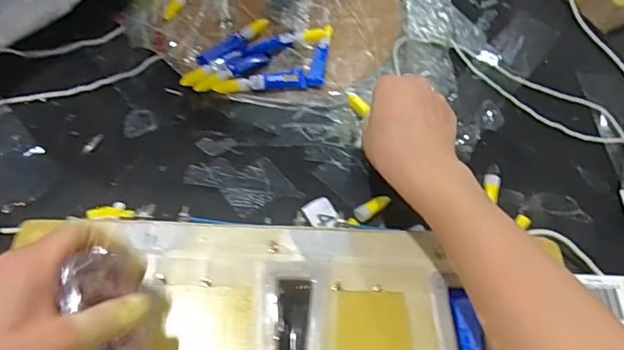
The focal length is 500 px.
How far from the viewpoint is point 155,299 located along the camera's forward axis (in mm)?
336

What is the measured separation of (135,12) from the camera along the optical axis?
53.4cm

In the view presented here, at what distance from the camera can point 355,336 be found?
1.093 feet

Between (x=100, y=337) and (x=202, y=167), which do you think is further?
(x=202, y=167)

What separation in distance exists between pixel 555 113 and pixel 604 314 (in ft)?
0.962

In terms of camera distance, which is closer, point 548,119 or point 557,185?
point 557,185

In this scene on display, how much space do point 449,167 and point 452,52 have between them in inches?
9.51

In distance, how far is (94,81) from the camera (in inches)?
19.01

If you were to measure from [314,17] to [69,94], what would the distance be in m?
0.263

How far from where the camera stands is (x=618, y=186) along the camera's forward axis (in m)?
0.447

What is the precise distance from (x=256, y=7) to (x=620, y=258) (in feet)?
1.415

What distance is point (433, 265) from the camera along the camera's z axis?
14.16 inches

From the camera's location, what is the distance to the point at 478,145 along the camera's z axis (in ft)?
1.541

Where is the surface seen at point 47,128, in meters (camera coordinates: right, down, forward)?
(-0.243, -0.042, 0.457)

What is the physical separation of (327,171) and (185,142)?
5.24 inches

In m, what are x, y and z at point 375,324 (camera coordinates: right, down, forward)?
(0.043, 0.102, 0.338)

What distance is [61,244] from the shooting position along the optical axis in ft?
0.884

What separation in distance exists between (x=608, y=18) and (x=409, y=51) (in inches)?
9.24

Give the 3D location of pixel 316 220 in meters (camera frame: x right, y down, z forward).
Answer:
(0.004, 0.038, 0.413)

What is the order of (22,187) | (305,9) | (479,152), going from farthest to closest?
(305,9) → (479,152) → (22,187)

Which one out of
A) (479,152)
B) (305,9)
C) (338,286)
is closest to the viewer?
(338,286)

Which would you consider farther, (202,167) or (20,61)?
(20,61)

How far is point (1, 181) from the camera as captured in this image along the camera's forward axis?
42.3 cm
